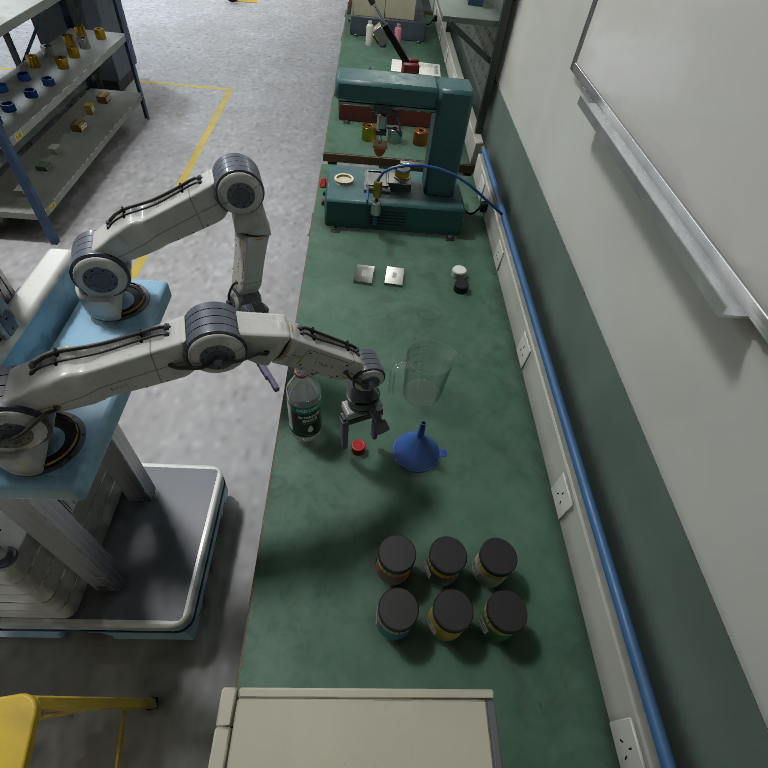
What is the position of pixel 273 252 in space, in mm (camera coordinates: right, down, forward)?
(-694, -826, 3016)

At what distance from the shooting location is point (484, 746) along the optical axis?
504 millimetres

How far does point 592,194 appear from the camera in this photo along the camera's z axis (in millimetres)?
1136

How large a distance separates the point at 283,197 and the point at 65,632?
2862mm

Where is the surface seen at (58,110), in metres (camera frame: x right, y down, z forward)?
(-2.450, -2.059, 3.616)

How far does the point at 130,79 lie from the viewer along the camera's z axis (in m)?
4.45

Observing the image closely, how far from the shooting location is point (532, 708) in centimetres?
85.4

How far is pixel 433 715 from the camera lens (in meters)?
0.52

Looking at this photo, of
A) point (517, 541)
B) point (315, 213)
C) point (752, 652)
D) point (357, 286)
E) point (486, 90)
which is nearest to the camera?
point (752, 652)

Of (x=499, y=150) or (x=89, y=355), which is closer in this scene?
(x=89, y=355)

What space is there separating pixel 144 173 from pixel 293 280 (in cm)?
162.1

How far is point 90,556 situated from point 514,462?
1.15 metres

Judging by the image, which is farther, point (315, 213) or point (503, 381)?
point (315, 213)

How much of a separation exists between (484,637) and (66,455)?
2.708 feet

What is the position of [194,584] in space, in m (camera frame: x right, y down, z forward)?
(-0.603, 0.638, 1.528)

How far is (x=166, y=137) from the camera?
384.9cm

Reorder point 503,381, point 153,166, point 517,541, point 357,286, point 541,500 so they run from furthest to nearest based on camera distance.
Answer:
point 153,166 > point 357,286 > point 503,381 > point 541,500 > point 517,541

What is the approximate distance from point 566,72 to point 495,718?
1.51m

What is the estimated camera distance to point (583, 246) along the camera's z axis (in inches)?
45.97

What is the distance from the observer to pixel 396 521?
1.05 meters

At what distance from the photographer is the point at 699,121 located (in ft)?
2.52

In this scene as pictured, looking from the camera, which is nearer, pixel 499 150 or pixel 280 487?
pixel 280 487

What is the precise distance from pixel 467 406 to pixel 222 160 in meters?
0.81
